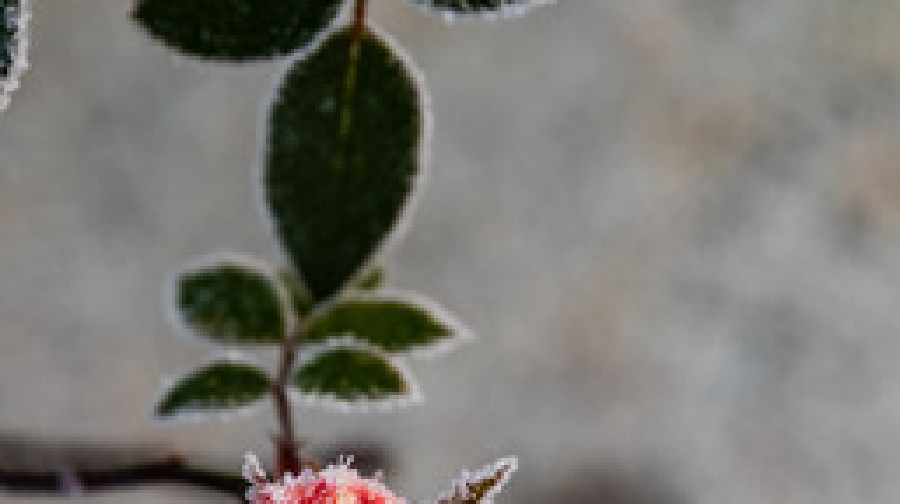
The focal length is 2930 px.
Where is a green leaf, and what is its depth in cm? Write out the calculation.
Location: (341, 155)
Opposite edges: (320, 302), (362, 33)
Apparent span = sqrt((362 - 320)^2 + (302 - 33)^2) = 272 px
Real span ≈ 3.8 cm
Depth = focal length * real span / apparent span = 2930 * 3.8 / 272 = 40.9 cm
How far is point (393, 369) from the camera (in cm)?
41.5
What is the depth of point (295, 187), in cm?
41.4
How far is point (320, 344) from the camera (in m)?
0.429
